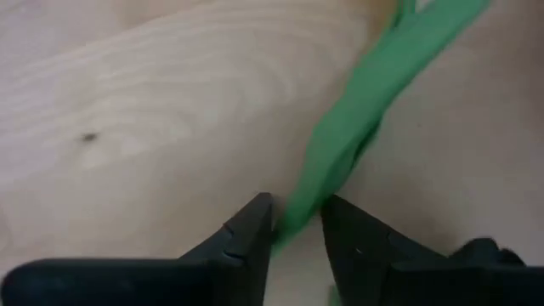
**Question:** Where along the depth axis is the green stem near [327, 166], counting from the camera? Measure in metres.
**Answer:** 0.103

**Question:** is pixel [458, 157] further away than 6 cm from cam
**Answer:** Yes

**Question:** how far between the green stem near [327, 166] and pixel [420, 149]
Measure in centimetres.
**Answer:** 3.8

